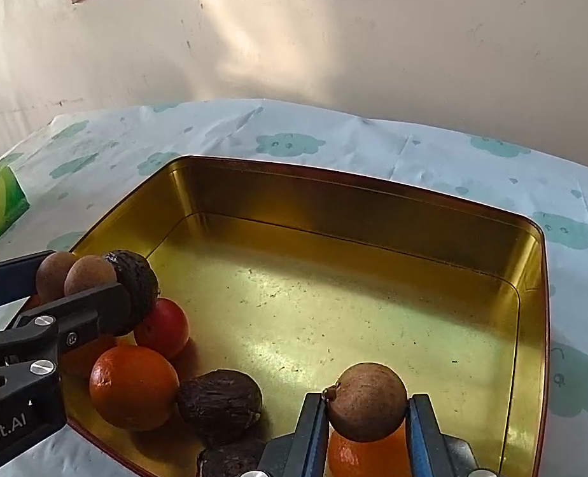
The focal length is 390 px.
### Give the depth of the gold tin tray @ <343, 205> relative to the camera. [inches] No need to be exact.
9 inches

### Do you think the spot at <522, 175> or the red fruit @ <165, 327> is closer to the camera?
The red fruit @ <165, 327>

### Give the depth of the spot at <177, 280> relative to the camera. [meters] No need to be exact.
0.24 meters

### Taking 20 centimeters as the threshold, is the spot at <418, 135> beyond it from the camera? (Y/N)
Y

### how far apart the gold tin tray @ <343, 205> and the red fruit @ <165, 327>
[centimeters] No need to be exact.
12 centimeters

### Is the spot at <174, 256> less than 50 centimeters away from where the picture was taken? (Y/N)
Y

